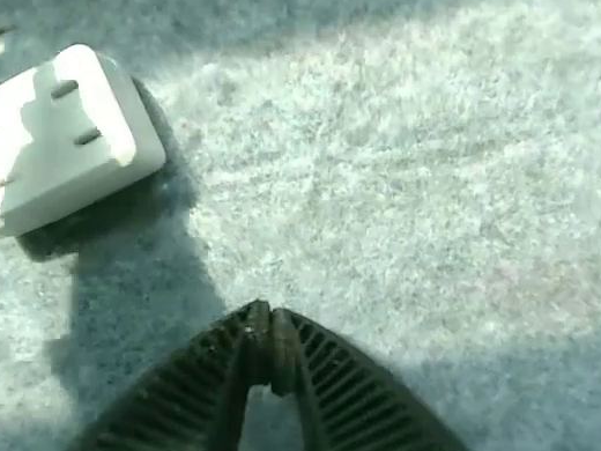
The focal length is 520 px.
the white socket block at (42,149) distance from viewpoint: 122 mm
the spot at pixel (227,308) distance from viewpoint: 137 mm
the spot at pixel (221,162) camera range: 137 mm
estimated depth of the spot at pixel (356,63): 135 mm
the spot at pixel (524,189) range from camera: 132 mm
